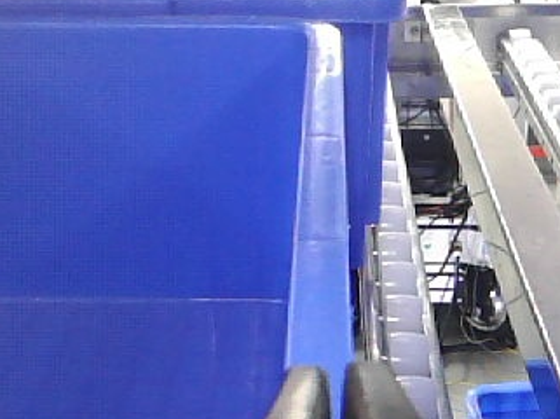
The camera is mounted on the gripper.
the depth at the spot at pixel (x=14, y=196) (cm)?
45.3
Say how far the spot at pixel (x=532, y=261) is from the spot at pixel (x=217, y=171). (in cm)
18.0
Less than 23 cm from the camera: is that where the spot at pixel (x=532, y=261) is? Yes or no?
No.
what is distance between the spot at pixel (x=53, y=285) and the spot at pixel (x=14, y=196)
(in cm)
5.5
